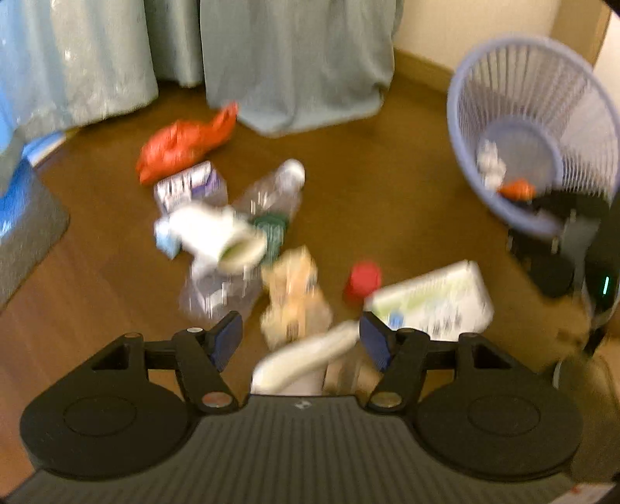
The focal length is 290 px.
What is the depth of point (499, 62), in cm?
25.0
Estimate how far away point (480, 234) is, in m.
0.353
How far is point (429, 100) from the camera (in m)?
0.599
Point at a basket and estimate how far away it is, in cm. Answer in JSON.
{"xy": [534, 128], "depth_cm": 34.2}
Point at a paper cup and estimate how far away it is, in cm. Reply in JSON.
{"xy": [217, 236], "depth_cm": 21.9}
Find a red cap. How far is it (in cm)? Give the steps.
Pixel: (362, 280)
Endpoints: (355, 306), (372, 261)
Span in pixels = √((372 − 355)² + (306 − 261)²) = 48 px
Actual span ≈ 4.7 cm
Distance = focal length × actual span / span in pixels = 290 × 4.7 / 48 = 28.4 cm
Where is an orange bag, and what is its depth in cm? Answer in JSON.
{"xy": [186, 140], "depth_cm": 34.4}
